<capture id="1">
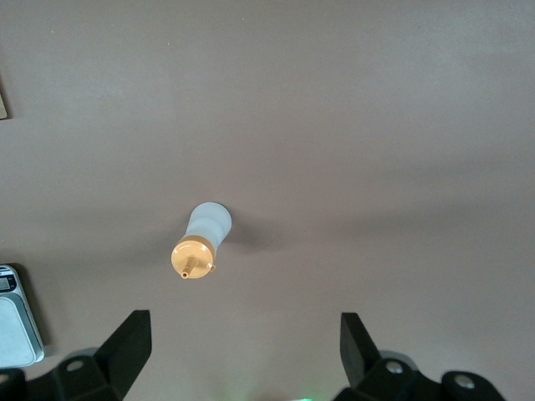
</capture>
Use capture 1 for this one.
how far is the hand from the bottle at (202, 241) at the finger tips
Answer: 0.260 meters
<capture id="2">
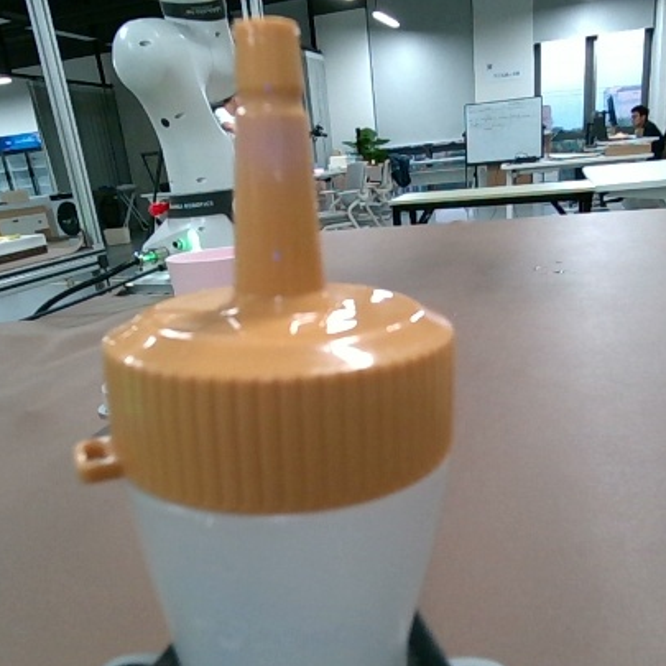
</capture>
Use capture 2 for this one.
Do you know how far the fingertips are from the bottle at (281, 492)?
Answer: 0.101 meters
